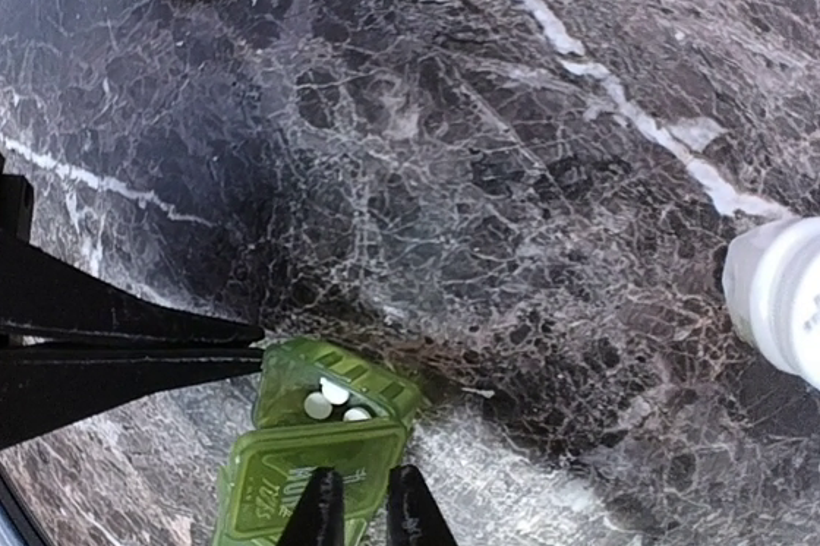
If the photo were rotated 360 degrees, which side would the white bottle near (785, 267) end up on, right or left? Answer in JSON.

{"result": "right"}

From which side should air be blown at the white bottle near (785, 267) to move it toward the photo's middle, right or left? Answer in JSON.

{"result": "right"}

